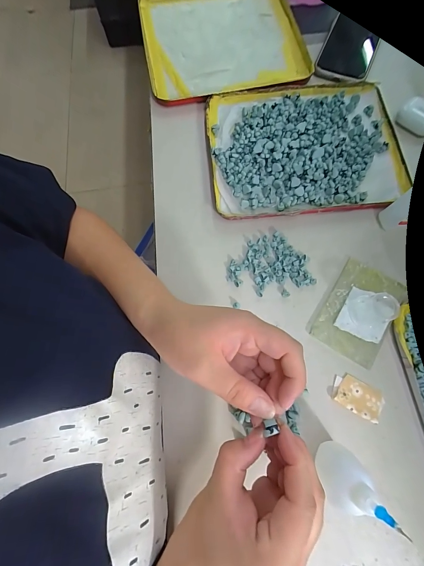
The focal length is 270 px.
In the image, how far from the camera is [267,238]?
329 millimetres

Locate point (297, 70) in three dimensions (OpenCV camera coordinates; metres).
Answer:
(0.130, -0.325, 0.411)

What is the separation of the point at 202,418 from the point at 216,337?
0.13 meters

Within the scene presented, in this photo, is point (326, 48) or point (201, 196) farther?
point (326, 48)

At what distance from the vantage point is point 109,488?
0.17 meters

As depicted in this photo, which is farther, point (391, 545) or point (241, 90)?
point (241, 90)

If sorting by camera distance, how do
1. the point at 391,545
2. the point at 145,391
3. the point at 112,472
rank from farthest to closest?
the point at 391,545 > the point at 145,391 > the point at 112,472

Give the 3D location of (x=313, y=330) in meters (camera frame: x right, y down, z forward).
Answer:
(0.112, 0.052, 0.297)

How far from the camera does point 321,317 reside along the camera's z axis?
29.8cm

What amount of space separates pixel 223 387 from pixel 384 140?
1.290 ft

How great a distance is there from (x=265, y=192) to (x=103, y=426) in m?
0.30

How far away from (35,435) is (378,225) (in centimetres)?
38.8

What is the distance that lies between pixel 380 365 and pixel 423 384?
39 mm

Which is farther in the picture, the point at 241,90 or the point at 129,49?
the point at 129,49

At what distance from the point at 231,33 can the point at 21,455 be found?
582 mm

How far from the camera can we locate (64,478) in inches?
6.31

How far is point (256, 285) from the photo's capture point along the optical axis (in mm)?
312

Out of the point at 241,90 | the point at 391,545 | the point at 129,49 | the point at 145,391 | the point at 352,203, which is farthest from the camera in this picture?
the point at 129,49

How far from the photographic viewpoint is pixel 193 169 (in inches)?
14.64

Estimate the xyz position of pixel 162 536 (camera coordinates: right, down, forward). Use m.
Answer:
(-0.038, 0.192, 0.204)

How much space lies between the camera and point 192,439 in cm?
26.8

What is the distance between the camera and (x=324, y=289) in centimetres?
30.9

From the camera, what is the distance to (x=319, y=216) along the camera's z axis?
0.34 meters
